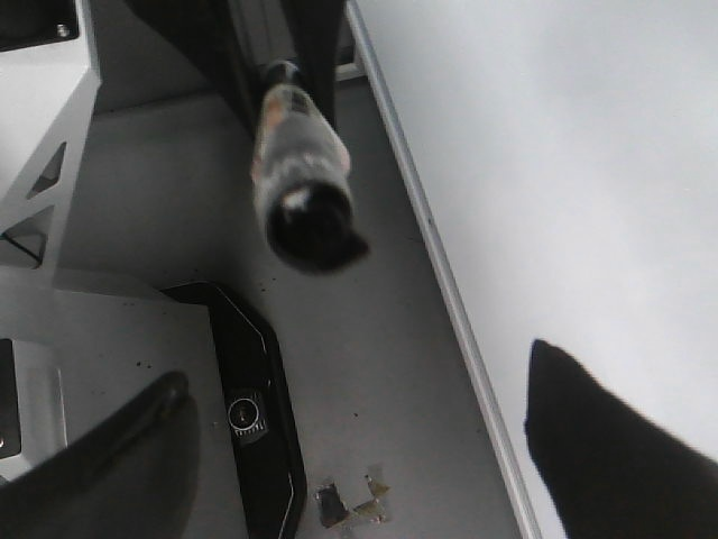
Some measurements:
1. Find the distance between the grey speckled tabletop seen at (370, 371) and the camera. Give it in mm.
1117
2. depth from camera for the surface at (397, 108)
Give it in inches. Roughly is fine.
20
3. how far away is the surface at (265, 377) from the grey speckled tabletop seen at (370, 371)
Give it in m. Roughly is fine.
0.23
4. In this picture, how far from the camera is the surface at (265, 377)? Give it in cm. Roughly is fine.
100
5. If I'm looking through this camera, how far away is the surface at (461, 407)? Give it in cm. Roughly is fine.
110
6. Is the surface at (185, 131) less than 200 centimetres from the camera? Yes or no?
yes
